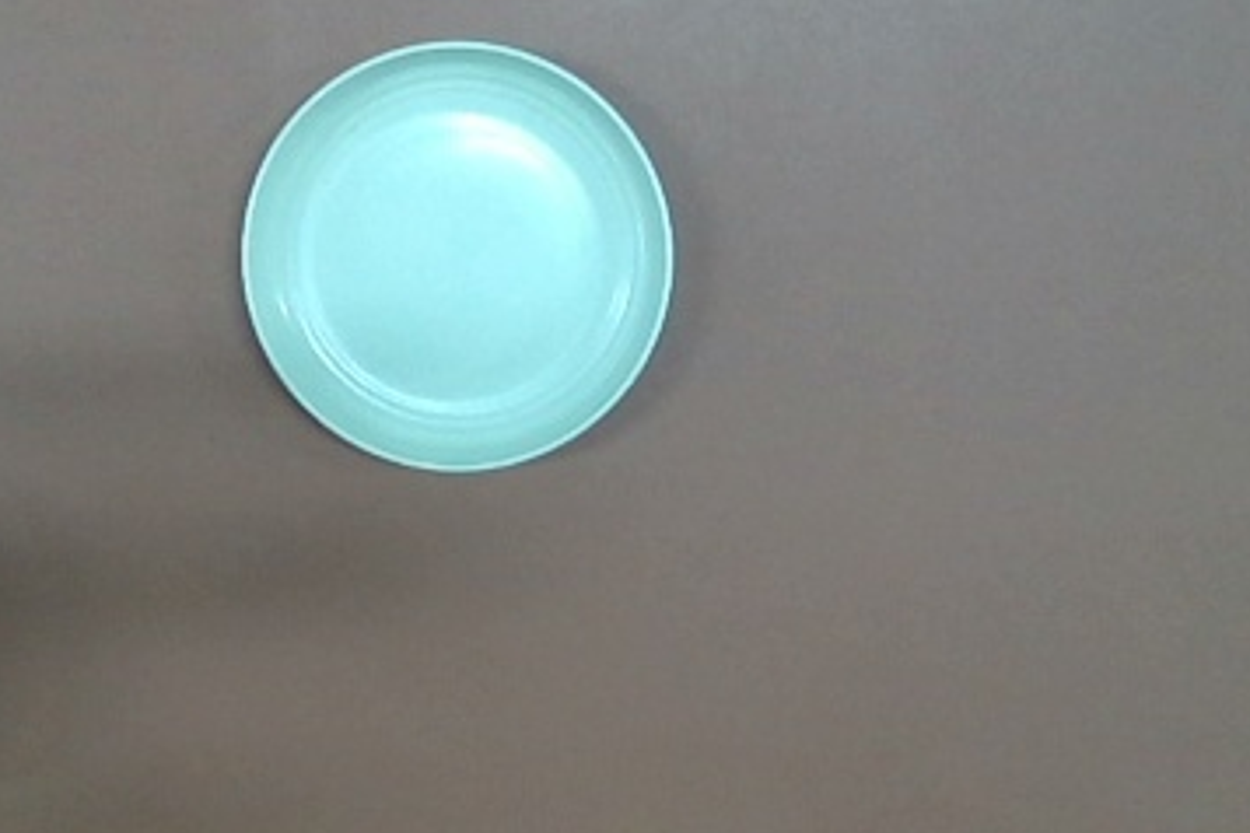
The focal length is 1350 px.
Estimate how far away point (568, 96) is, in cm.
61.3
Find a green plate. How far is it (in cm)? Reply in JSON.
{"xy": [453, 243], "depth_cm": 63.7}
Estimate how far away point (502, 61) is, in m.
0.611
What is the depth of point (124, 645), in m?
0.689
